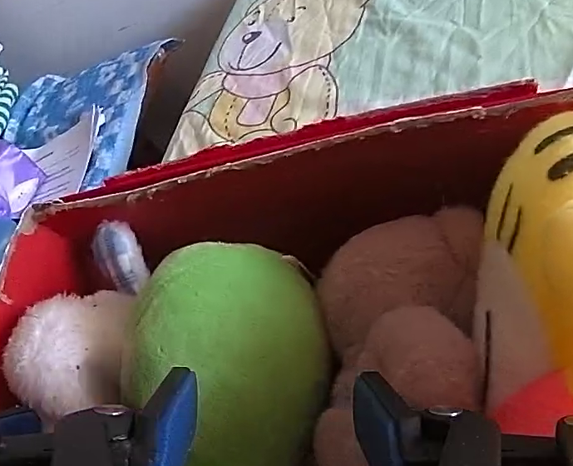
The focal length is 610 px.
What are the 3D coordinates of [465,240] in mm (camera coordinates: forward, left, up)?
(200, -59, -2)

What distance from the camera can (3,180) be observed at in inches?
22.65

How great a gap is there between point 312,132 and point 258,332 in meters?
0.076

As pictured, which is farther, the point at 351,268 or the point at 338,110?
the point at 338,110

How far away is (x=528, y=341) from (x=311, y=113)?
0.325 meters

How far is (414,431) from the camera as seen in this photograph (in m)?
0.098

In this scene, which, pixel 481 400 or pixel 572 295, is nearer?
pixel 572 295

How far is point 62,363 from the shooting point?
0.732 ft

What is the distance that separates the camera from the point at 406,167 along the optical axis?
21.8cm

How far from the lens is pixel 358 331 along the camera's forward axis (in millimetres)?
201

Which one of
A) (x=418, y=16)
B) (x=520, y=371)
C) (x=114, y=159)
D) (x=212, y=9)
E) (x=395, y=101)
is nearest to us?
(x=520, y=371)

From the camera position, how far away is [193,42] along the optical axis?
758 millimetres

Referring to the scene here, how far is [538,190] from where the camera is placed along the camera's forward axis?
0.143 meters

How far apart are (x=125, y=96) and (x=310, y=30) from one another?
22.4cm

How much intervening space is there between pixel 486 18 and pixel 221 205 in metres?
0.274

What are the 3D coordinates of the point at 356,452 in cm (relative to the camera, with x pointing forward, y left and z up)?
(16.7, -2.0, -6.1)

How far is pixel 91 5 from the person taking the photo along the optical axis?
0.737 m

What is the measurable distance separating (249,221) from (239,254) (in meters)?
0.049

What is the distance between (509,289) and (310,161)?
0.098 meters

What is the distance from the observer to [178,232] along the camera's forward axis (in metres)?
0.278

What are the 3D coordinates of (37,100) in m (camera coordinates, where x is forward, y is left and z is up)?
(0.744, 0.320, 0.171)

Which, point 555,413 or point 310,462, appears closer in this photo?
point 555,413

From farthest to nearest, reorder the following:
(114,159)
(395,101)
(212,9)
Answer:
(212,9) → (114,159) → (395,101)
